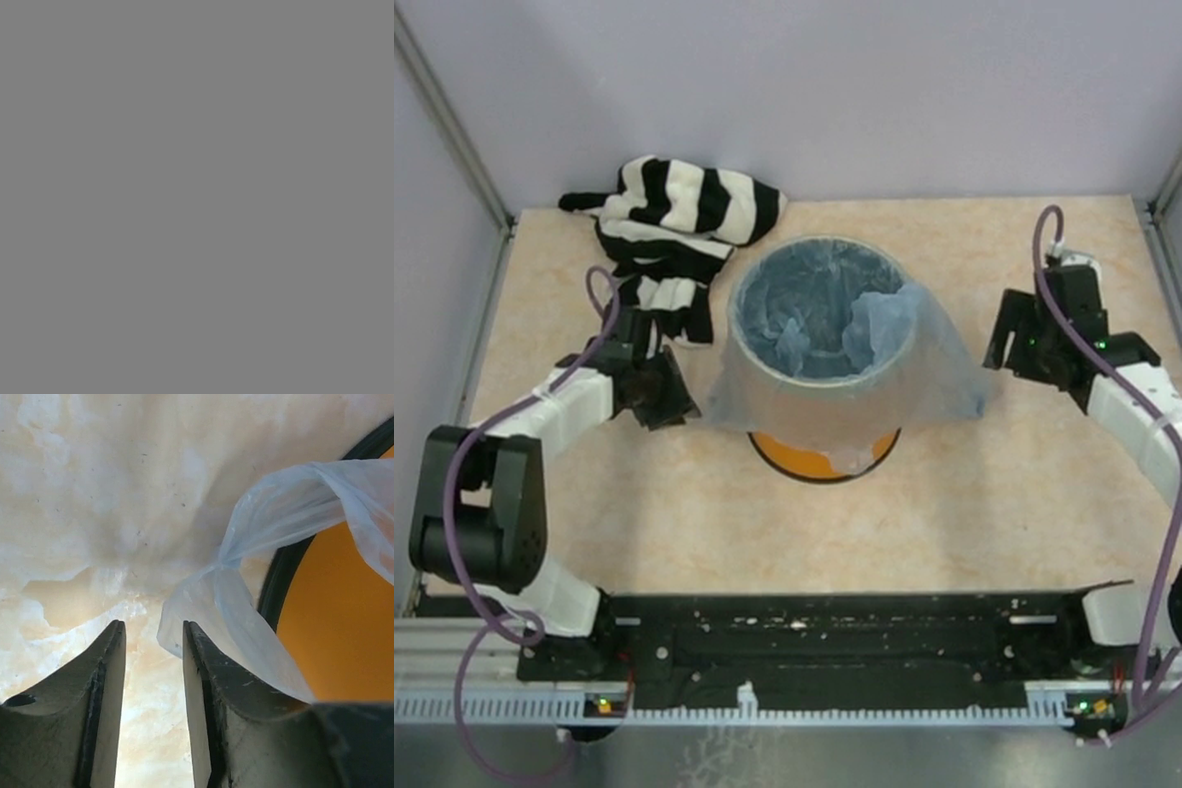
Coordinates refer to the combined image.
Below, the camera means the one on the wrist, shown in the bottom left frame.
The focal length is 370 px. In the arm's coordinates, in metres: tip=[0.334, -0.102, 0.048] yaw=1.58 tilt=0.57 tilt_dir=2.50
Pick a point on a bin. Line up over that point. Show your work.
Bin: at (383, 626)
Going straight down, the gripper lands at: (129, 598)
Offset right in the picture ≈ 0.088 m
Offset up in the picture ≈ 0.001 m
Picture right, in the arm's axes = (cos(yaw), sin(yaw)) = (cos(1.58), sin(1.58)) = (-0.009, 1.000)
Picture up, in the arm's axes = (-sin(yaw), cos(yaw)) = (-1.000, -0.009)
Move = offset right × picture right + offset up × picture up = 0.088 × (-0.009, 1.000) + 0.001 × (-1.000, -0.009) = (-0.002, 0.088) m
New position = tip + move = (0.334, -0.102) + (-0.002, 0.088) = (0.332, -0.014) m
Distance to move = √((-0.002)² + 0.088²) = 0.088 m
Lined up before moving (within 0.02 m)? 0.088 ≥ 0.02, so no
